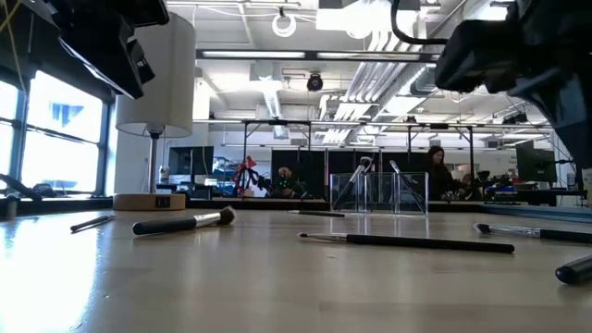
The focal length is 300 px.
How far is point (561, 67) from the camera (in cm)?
20.2
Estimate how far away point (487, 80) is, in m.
0.30
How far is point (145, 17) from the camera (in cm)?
34.8
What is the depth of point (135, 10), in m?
0.34
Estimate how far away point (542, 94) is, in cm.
23.7
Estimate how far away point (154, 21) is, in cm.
35.6
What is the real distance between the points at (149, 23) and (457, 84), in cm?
34.1
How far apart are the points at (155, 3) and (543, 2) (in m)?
0.36
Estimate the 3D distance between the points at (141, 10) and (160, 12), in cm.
2.0
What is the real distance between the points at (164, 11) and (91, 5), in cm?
7.5
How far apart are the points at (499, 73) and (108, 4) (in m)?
0.40
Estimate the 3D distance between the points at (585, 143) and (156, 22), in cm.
43.6
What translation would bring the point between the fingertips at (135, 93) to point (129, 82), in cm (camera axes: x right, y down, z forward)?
-0.3, -1.0, -0.5
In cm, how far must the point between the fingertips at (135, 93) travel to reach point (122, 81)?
1.6
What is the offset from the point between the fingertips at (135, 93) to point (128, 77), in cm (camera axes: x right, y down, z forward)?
-0.5, -1.6, -0.5
